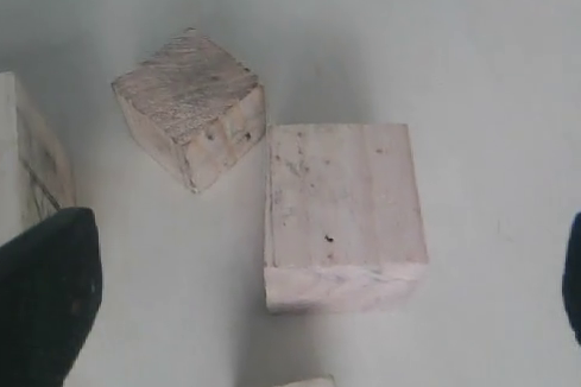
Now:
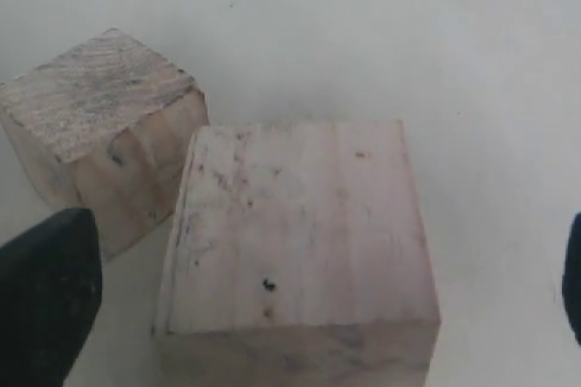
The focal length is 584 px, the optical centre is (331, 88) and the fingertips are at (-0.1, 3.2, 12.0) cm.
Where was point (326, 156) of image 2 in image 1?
[357, 151]
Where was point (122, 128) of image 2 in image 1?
[214, 118]
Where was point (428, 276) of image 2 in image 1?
[421, 235]
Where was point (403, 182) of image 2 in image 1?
[407, 171]
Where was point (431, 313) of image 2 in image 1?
[423, 259]
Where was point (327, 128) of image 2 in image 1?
[357, 130]
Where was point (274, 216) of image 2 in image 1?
[328, 194]
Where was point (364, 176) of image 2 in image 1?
[382, 167]
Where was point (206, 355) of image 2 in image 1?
[292, 276]
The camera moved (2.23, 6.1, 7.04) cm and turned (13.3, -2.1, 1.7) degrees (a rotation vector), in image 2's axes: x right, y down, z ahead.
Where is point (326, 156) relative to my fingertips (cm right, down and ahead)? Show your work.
In image 1: (357, 151)
Lens distortion: small
With the camera's turn undone = (357, 151) rotated by (-13.3, 2.1, -1.7) degrees = (385, 293)
Shift in y = 293 - 156 = 137 px
Pixels from centre = 293 - 88 = 205 px
Depth = (focal length · move down - pixels from centre · move ahead) / shift = (584 · 6.1 - 205 · 7.04) / 137 = (3562.4 - 1443.2) / 137 = 2119.2 / 137 = 15.5 cm
Right of the camera = (x - centre x) · depth / focal length = (326 - 331) · 15.5 / 584 = -0.1 cm
Down from the camera = (y - centre y) · depth / focal length = (156 - 88) · 15.5 / 584 = 1.8 cm
Offset = (right, down, depth) - fingertips = (-0.1, 1.8, 15.5) - (-0.1, 3.2, 12.0) = (0.0, -1.4, 3.5) cm
Between the fingers? no
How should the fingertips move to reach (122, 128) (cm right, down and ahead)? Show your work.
In image 1: (214, 118)
Lens distortion: small
With the camera's turn undone = (214, 118) rotated by (-13.3, 2.1, -1.7) degrees = (235, 261)
Shift in y = 261 - 128 = 133 px
Pixels from centre = 261 - 88 = 173 px
Depth = (focal length · move down - pixels from centre · move ahead) / shift = (584 · 6.1 - 173 · 7.04) / 133 = (3562.4 - 1217.92) / 133 = 2344.48 / 133 = 17.6 cm
Right of the camera = (x - centre x) · depth / focal length = (122 - 331) · 17.6 / 584 = -6.3 cm
Down from the camera = (y - centre y) · depth / focal length = (128 - 88) · 17.6 / 584 = 1.2 cm
Offset = (right, down, depth) - fingertips = (-6.3, 1.2, 17.6) - (-0.1, 3.2, 12.0) = (-6.2, -2.0, 5.6) cm
Between the fingers? no
